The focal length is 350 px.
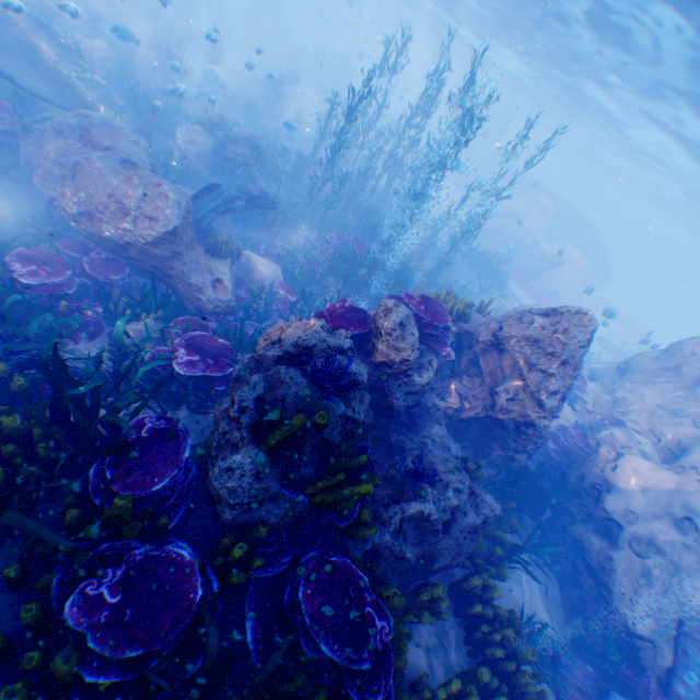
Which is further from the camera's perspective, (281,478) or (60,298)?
(60,298)

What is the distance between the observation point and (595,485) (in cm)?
916

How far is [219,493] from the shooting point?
12.0 feet

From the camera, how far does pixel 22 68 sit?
38.5ft

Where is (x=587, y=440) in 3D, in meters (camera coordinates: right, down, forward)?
(7.09, 2.69, 10.43)

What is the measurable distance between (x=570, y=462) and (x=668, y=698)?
523cm

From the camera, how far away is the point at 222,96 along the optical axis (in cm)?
2198

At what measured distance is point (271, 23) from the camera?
4266 cm

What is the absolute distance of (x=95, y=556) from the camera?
297cm

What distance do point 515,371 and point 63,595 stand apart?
7783 millimetres

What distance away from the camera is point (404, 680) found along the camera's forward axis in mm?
4340

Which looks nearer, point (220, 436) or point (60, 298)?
point (220, 436)

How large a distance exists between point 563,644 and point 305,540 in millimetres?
7700

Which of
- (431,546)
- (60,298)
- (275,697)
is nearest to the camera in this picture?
(275,697)

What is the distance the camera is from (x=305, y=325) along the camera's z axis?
4.86 m

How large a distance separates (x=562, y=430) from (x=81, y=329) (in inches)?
519

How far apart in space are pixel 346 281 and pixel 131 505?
950 cm

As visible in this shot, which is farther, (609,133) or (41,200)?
(609,133)

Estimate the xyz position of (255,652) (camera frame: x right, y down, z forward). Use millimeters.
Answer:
(-920, 2942, 3404)

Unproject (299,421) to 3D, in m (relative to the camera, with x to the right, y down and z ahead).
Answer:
(-0.54, 0.76, 3.70)

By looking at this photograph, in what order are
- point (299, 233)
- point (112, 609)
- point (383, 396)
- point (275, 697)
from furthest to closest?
point (299, 233), point (383, 396), point (275, 697), point (112, 609)

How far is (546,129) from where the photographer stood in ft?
168

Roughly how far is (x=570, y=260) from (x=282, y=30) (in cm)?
4123
